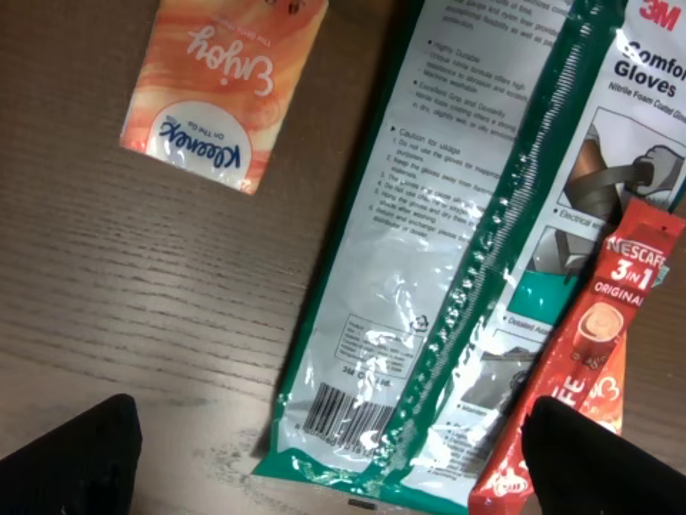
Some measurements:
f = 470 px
Prompt: Current distance from fingertips to the teal packet at [428, 324]? I need it in inches. Answer in JSON.
Response: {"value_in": 4.5}

